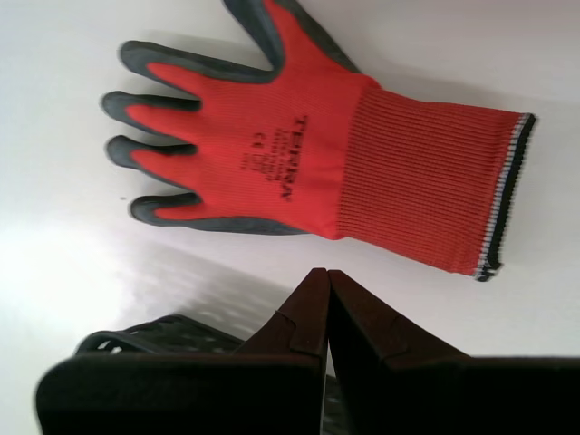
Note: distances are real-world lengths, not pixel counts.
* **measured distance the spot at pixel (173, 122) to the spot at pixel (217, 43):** 6.0 centimetres
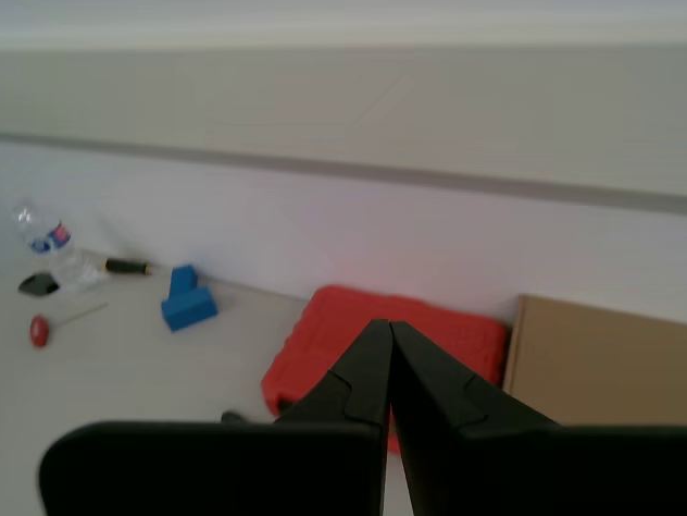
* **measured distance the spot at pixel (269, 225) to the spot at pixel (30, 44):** 35.3 centimetres
